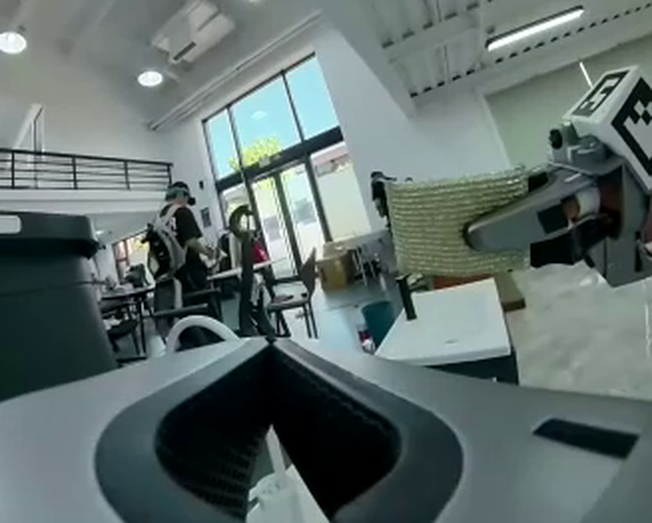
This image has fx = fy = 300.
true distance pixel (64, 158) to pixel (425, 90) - 6.07 metres
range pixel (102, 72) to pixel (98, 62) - 0.30 metres
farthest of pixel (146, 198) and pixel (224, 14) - Pixel (146, 198)
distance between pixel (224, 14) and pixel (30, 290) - 5.59 metres
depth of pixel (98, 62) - 3.74 metres
